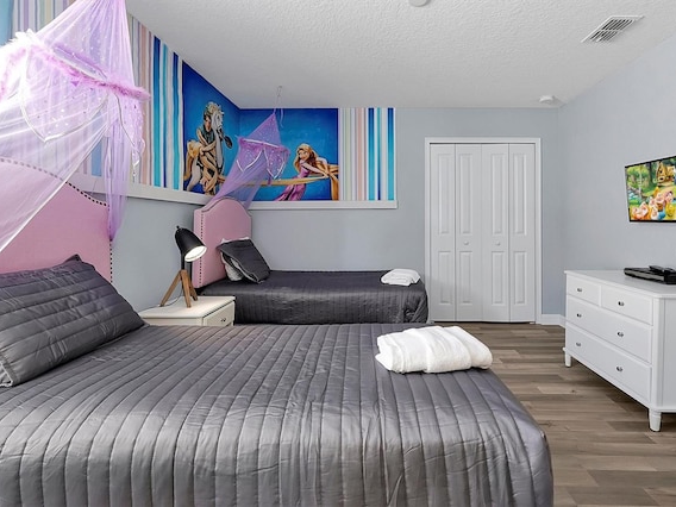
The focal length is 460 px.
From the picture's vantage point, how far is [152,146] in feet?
10.8

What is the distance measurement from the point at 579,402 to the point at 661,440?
53cm

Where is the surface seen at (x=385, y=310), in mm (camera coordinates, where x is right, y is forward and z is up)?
(364, 3534, -438)

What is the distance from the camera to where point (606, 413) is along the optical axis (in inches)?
110

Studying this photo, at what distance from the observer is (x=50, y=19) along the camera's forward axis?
7.53ft

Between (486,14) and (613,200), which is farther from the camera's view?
(613,200)

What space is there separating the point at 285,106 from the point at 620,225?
3.52 metres

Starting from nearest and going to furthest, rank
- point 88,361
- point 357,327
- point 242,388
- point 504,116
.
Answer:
point 242,388
point 88,361
point 357,327
point 504,116

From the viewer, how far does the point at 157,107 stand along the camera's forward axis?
3.40 meters

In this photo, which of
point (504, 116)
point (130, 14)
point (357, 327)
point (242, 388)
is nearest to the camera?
point (242, 388)

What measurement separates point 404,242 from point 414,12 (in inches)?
110

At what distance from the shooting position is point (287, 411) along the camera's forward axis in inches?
53.3

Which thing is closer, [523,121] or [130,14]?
[130,14]

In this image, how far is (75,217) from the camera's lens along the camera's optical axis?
7.82 ft

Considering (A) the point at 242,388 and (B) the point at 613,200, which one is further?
(B) the point at 613,200

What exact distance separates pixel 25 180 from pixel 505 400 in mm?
1730

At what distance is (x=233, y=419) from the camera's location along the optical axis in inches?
51.6

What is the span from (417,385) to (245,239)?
3319 millimetres

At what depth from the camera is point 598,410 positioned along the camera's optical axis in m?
2.85

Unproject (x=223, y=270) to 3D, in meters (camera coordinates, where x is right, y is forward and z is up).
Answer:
(-1.07, 4.25, -0.16)

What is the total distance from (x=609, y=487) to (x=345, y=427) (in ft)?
4.92

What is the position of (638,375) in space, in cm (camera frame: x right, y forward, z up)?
(180, 273, -73)

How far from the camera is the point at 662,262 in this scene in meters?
3.34
